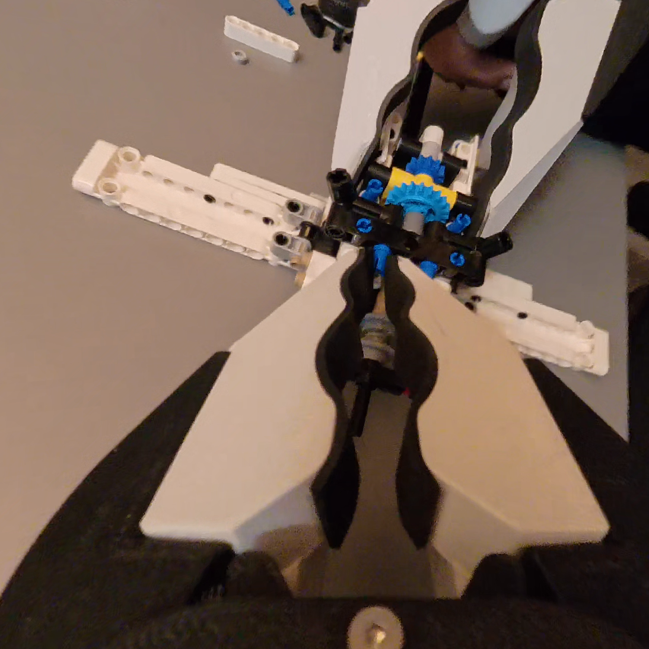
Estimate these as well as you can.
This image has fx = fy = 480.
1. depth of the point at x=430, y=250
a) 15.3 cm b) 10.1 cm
a
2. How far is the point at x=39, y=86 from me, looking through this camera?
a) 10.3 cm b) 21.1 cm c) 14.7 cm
b
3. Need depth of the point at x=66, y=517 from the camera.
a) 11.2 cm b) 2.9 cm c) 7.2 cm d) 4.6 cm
c
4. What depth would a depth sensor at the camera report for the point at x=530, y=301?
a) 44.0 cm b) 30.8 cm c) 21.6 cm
c
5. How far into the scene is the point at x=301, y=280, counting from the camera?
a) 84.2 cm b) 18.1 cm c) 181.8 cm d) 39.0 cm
b
